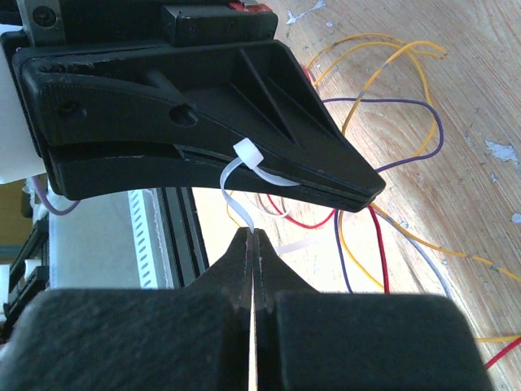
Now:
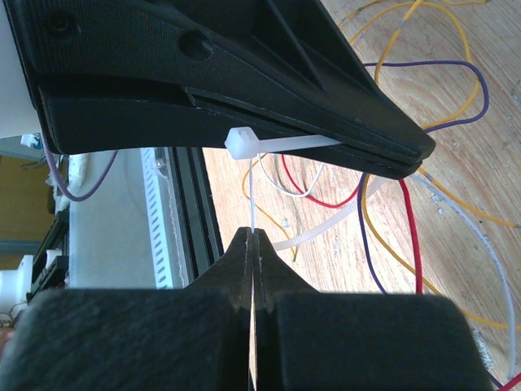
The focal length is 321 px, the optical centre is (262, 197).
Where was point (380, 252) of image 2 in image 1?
[354, 270]
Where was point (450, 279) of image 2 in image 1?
hidden
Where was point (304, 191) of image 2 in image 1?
[283, 212]
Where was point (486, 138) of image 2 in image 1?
[445, 173]
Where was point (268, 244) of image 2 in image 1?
on the gripper
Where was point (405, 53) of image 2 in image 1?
[376, 89]
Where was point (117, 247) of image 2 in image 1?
[101, 258]
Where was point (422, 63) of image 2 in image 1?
[391, 100]
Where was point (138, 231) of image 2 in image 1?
[123, 244]
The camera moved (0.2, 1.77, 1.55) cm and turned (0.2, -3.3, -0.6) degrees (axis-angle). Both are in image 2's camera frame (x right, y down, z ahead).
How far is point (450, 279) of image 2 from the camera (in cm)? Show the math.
Same point in image 1: hidden, so can't triangulate
Estimated depth ≈ 16.3 cm
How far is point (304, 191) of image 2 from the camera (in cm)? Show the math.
Same point in image 1: (283, 212)
Lens distortion: small
Without the rotation = (283, 212) rotated by (-0.2, 3.3, 0.6) degrees = (301, 214)
Shift in y = 214 − 191 = 23 px
Pixels from centre = 214 − 197 = 17 px
Depth = (focal length × move down − pixels from centre × move ahead) ÷ shift = (321 × 1.77 − 17 × 1.55) ÷ 23 = (568.17 − 26.35) ÷ 23 = 541.82 ÷ 23 = 23.6 cm
